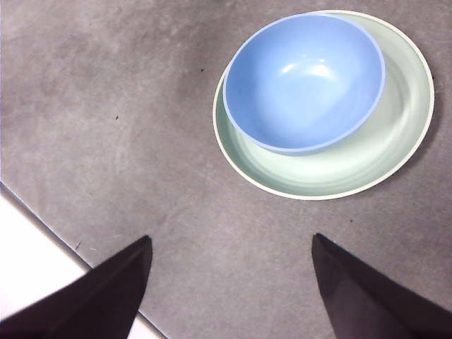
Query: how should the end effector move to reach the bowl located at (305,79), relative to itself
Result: right: 0.078 metres, then up: 0.038 metres, then forward: 0.246 metres
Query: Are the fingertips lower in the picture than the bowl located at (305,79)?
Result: yes
